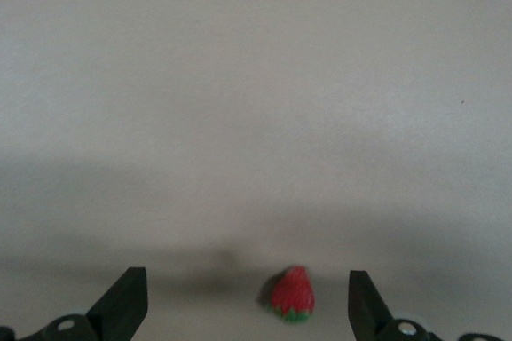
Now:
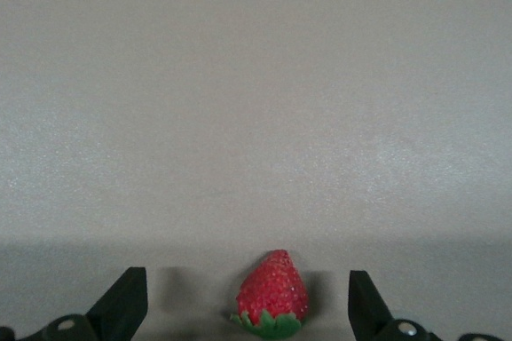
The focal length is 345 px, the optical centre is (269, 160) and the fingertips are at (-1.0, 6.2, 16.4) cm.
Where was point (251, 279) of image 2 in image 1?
[275, 289]
